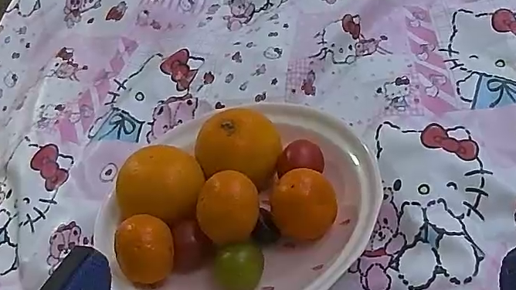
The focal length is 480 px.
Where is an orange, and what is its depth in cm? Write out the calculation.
Pixel: (304, 199)
Edge pixels: (303, 168), (303, 240)
Span in pixels = 240 - 168 = 72 px
Physical span ≈ 4.5 cm
Distance = focal length · physical span / span in pixels = 480 · 4.5 / 72 = 30.0 cm
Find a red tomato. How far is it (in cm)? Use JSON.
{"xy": [300, 153], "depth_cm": 33.1}
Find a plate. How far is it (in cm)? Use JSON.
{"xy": [300, 271], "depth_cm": 28.1}
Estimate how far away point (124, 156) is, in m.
0.373
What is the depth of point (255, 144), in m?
0.325
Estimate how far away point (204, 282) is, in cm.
28.7
